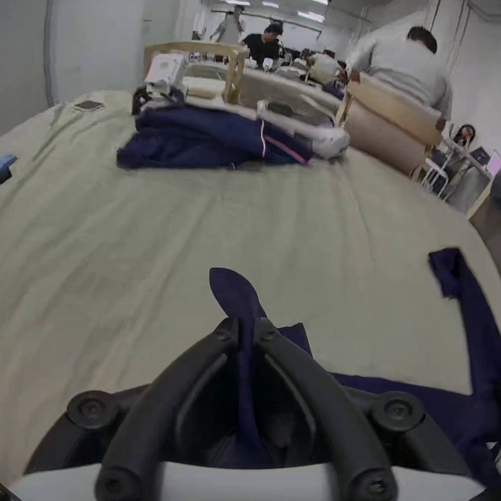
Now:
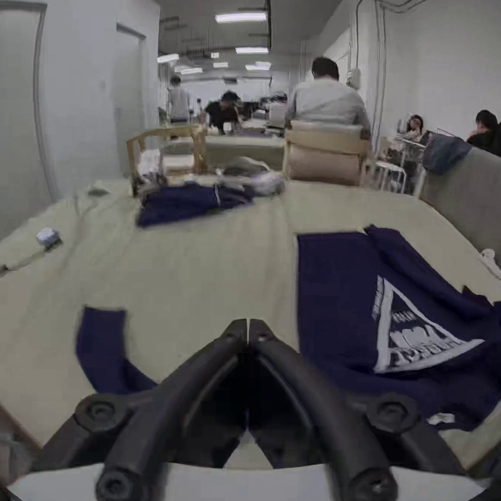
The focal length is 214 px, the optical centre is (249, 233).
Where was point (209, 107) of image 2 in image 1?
[249, 39]
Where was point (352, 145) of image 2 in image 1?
[423, 130]
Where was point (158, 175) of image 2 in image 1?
[173, 90]
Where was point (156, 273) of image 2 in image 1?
[125, 283]
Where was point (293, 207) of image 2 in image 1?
[360, 188]
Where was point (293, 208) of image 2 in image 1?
[362, 191]
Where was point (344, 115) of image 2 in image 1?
[425, 93]
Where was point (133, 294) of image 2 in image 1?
[74, 328]
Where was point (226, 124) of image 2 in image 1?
[267, 60]
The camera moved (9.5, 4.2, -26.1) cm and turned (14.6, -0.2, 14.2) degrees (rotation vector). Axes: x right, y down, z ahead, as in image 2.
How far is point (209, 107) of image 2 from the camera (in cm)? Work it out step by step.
In image 1: (249, 39)
Lens distortion: too large to triangulate
Depth by eye ~ 291.5 cm
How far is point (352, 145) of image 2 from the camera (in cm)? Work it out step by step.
In image 1: (423, 130)
Lens distortion: too large to triangulate
Depth by eye ~ 105.5 cm
